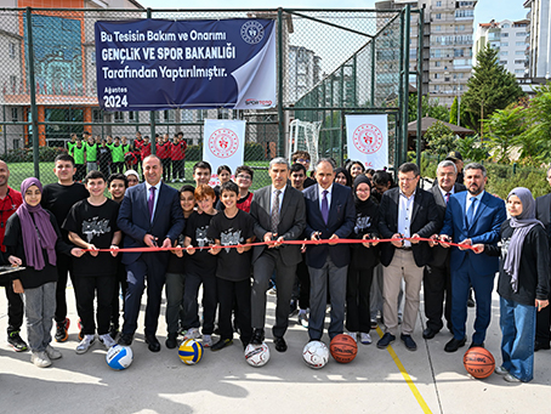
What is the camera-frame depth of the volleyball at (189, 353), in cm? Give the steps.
Edge pixels: (190, 338), (190, 365)
Actual size across the view ≈ 26.2 cm
Size in the image = 365 - 338 = 27 px
Focal length ≈ 470 px
Distance = focal length * actual size / size in the image = 470 * 26.2 / 27 = 456.1 cm
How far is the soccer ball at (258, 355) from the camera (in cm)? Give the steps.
Edge pixels: (244, 355), (270, 355)
Actual size across the view ≈ 25.2 cm
Size in the image = 270 - 244 = 26 px
Distance = focal length * actual size / size in the image = 470 * 25.2 / 26 = 455.5 cm
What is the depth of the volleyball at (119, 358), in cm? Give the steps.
Edge pixels: (105, 357), (133, 357)
Actual size across the view ≈ 27.1 cm
Size in the image = 133 - 105 = 28 px
Distance = focal length * actual size / size in the image = 470 * 27.1 / 28 = 454.9 cm
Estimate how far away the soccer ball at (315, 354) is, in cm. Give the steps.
Edge pixels: (315, 340), (315, 369)
Actual size across the view ≈ 28.2 cm
Size in the image = 369 - 340 = 29 px
Distance = focal length * actual size / size in the image = 470 * 28.2 / 29 = 457.0 cm
